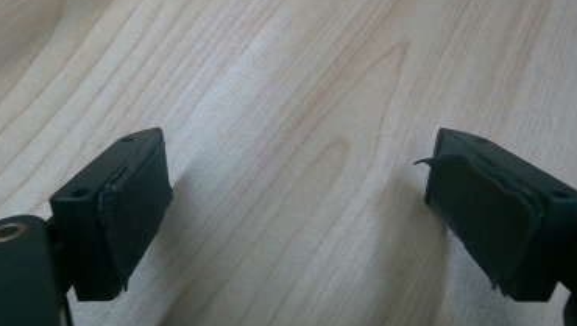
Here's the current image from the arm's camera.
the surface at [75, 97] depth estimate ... 11.3 cm
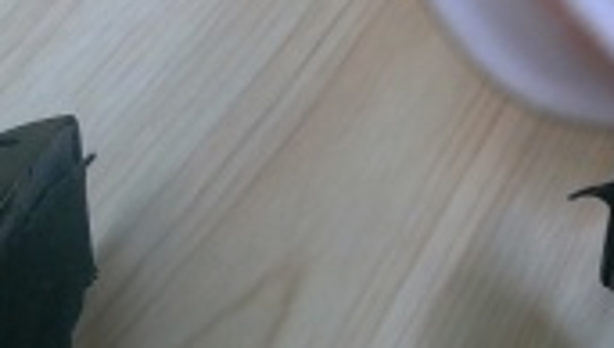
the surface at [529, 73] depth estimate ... 13.0 cm
